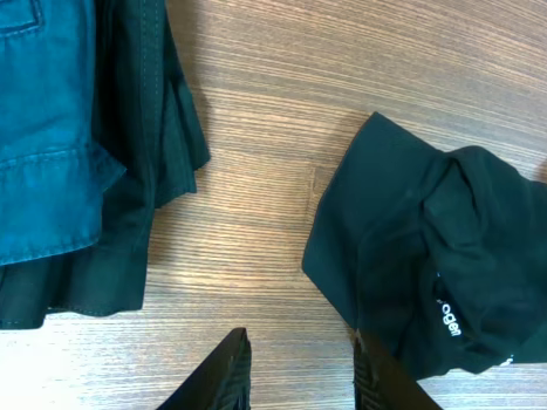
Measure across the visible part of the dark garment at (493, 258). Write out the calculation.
True span: about 17.6 cm
Endpoints: (469, 370), (513, 169)
Span in the image = sqrt((513 - 469)^2 + (370 - 169)^2) = 206 px
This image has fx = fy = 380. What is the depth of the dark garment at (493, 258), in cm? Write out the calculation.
Depth = focal length * true span / span in the image = 380 * 17.6 / 206 = 32.5 cm
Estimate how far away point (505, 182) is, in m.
0.308
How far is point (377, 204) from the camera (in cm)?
29.2
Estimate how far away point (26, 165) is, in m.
0.149
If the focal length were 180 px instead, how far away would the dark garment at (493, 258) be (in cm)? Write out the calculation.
Depth = focal length * true span / span in the image = 180 * 17.6 / 206 = 15.4 cm
